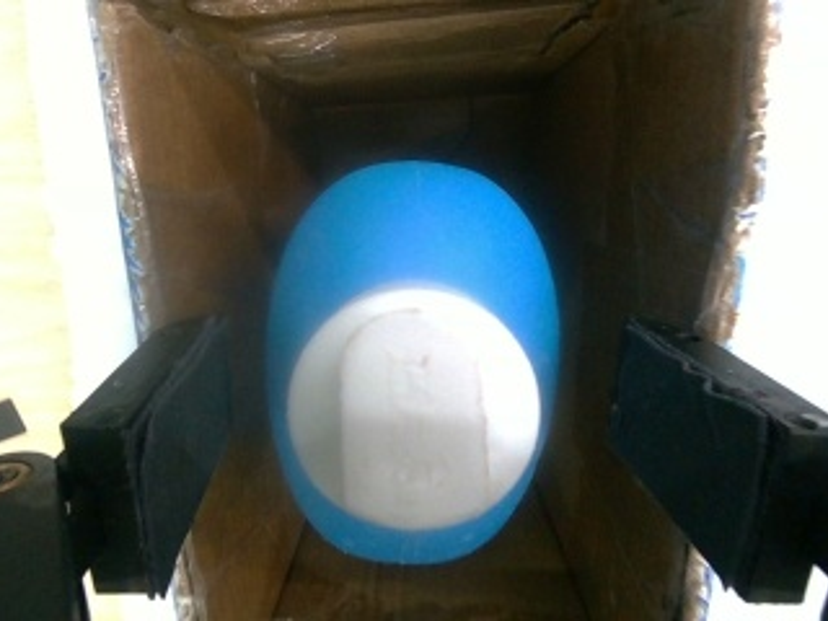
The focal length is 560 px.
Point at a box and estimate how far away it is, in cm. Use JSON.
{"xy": [588, 99], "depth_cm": 15.3}
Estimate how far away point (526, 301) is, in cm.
9.3
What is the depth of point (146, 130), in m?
0.098
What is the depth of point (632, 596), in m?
0.123
